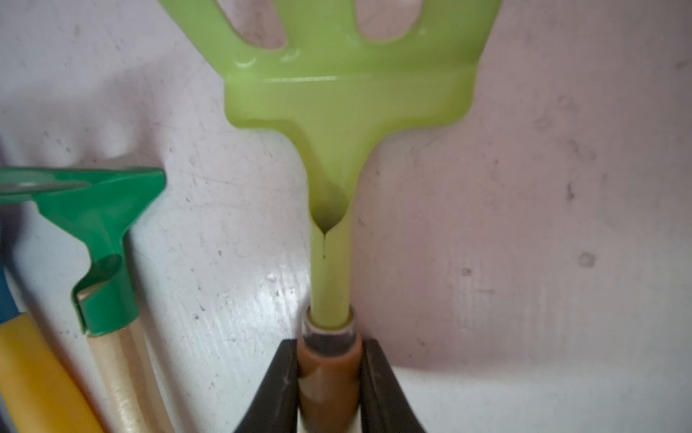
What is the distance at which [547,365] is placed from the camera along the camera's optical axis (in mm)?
85

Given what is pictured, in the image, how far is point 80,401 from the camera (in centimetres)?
13.5

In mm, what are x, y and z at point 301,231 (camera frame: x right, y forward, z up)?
(-12, 90, -5)

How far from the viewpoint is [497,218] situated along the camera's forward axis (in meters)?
0.08

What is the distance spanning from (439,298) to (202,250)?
9.4 centimetres

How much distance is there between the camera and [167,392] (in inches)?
4.98

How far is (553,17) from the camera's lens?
0.06 metres

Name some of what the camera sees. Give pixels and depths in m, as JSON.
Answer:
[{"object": "lime-green hand rake", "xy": [337, 105], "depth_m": 0.071}]

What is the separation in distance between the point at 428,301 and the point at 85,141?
0.14m

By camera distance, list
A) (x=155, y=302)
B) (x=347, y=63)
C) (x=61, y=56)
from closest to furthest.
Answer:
(x=347, y=63) → (x=61, y=56) → (x=155, y=302)

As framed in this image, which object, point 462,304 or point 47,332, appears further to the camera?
point 47,332

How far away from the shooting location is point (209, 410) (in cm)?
12.4

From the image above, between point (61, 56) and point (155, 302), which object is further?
point (155, 302)

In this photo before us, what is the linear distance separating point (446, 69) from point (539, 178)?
4.1 cm

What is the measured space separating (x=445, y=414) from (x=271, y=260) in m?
0.09

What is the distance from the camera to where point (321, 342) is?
0.08m

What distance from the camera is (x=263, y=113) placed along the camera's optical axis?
0.238 ft

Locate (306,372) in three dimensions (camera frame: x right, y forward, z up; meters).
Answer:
(-0.009, 0.079, -0.048)
